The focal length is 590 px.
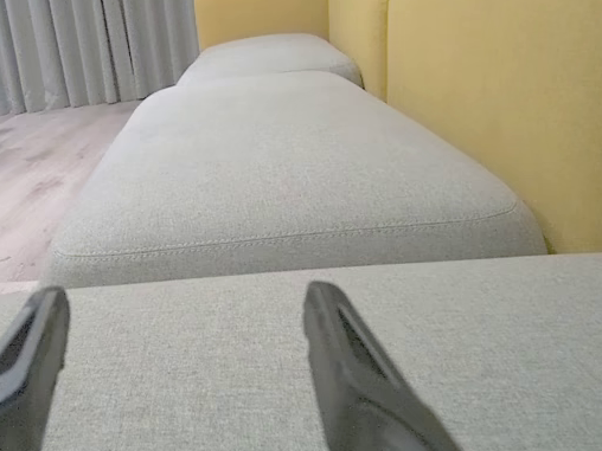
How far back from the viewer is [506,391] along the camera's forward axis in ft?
1.002

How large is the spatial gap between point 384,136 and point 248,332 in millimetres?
568

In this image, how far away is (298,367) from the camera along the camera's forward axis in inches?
12.62

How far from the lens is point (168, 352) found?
1.096 ft

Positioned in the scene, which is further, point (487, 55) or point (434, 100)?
point (434, 100)

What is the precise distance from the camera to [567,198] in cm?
67.3

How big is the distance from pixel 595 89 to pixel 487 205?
5.75 inches

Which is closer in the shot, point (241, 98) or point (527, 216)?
point (527, 216)

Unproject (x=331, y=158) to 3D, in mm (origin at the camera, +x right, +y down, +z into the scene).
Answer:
(35, -85, 769)

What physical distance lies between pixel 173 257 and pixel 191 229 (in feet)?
0.124

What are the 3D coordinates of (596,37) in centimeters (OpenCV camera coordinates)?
(27.0, -17.5, 61.5)

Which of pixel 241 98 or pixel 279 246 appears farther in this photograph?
pixel 241 98

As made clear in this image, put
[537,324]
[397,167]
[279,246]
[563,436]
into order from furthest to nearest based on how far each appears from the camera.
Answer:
1. [397,167]
2. [279,246]
3. [537,324]
4. [563,436]

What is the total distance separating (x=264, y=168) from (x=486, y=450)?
0.521m

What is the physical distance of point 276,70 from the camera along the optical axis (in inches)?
70.02

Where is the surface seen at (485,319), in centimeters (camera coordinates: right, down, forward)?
(10.7, 5.6, 37.3)

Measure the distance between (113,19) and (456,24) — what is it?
9.718 feet

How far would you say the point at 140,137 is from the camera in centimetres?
98.5

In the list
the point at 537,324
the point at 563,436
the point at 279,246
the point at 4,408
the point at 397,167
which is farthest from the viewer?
the point at 397,167

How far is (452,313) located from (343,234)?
0.870 ft

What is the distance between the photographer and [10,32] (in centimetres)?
342.2

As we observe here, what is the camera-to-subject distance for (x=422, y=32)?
4.074 ft

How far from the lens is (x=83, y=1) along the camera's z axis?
341.2 centimetres
